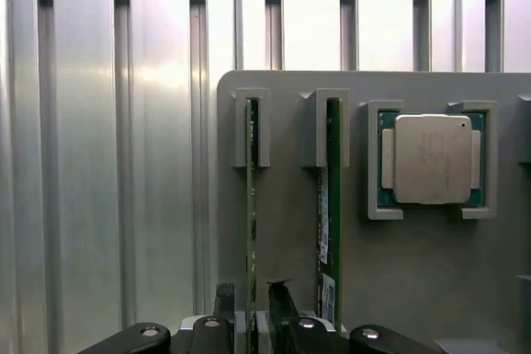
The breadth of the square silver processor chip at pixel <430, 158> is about 3.9 centimeters.
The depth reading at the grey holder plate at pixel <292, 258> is 18.6 centimeters.
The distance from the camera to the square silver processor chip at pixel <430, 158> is 17.3 centimeters.
